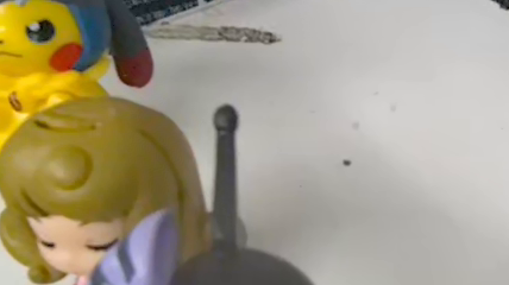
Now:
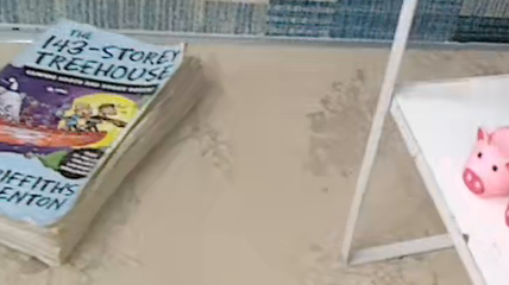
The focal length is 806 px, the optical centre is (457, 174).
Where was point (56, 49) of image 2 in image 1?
out of view
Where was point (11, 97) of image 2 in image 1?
out of view
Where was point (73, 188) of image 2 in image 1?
out of view
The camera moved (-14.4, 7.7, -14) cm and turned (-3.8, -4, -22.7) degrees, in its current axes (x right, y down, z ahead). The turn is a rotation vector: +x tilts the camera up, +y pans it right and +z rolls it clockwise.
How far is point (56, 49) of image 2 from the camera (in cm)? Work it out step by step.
In image 1: out of view, so can't triangulate
Depth by eye ≈ 64.4 cm
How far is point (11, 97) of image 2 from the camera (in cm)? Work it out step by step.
In image 1: out of view, so can't triangulate
Depth by eye ≈ 59.6 cm
